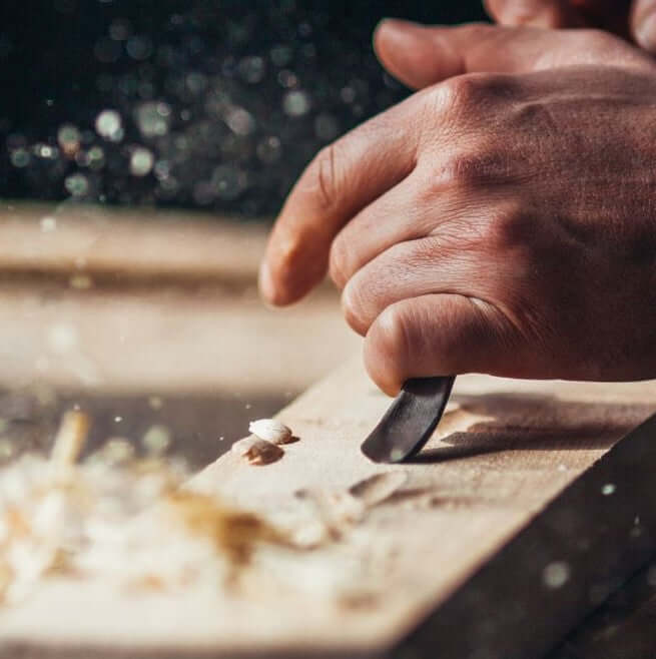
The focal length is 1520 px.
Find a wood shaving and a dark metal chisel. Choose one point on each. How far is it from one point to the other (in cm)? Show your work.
Wood shaving: pixel (257, 451), depth ≈ 48.0 cm
Dark metal chisel: pixel (409, 420), depth ≈ 48.3 cm
Gap across the image ≈ 4.9 cm
Depth gap = 48.3 - 48.0 = 0.3 cm
Total distance = sqrt(gap across the image^2 + depth gap^2) = sqrt(4.9^2 + 0.3^2) = 4.9 cm
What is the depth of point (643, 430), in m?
0.510
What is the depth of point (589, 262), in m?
0.501
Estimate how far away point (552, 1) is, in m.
0.692
